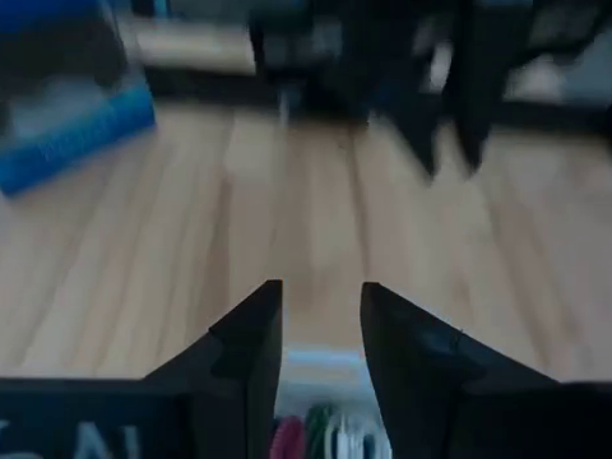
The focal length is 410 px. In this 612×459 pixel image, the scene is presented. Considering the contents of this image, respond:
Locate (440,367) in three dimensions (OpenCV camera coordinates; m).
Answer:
(0.021, 0.022, 0.065)

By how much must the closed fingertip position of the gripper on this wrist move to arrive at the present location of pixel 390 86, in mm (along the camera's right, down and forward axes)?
(34, -88, 89)

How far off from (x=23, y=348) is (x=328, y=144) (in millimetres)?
333

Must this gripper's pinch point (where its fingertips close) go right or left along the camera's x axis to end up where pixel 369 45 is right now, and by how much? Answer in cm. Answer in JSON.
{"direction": "right", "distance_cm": 2.4}

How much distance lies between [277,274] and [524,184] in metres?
0.293

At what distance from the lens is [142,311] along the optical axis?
307 mm

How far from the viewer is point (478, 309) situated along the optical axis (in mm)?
345

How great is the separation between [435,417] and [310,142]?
40.6 cm

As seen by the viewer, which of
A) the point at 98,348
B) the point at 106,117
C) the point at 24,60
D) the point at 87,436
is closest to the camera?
the point at 87,436

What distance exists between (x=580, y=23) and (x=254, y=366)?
0.255 m

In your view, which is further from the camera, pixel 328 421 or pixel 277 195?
pixel 277 195

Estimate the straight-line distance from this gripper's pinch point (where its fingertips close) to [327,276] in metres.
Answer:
0.240

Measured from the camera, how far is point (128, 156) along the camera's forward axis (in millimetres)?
409

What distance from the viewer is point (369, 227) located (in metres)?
0.386

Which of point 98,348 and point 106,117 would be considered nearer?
point 98,348

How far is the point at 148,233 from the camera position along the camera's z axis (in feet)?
1.156

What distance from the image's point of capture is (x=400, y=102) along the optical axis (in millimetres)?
195

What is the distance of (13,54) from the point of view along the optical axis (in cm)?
33.1

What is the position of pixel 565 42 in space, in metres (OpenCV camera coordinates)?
(0.141, -0.102, 0.229)

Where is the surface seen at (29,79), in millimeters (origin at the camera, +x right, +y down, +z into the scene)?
(-241, -131, 350)

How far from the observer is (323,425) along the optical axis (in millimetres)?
240

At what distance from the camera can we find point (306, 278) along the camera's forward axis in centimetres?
34.4

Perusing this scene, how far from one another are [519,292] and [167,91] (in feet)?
1.409

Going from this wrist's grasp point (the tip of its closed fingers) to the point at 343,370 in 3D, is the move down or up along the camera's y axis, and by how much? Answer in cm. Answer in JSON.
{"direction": "down", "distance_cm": 8.2}

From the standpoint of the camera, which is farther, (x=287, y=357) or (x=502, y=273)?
(x=502, y=273)

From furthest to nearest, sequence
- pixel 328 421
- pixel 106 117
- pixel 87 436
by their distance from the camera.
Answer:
1. pixel 106 117
2. pixel 328 421
3. pixel 87 436

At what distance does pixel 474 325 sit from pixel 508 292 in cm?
5.0
